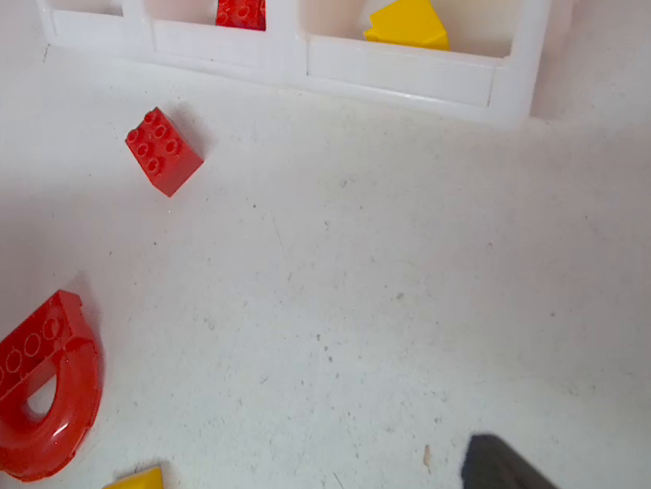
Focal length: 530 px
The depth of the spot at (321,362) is 0.273 m.
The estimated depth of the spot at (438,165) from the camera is 0.282 m.
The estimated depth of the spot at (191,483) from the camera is 0.277 m.
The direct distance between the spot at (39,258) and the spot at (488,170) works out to 0.303 m.
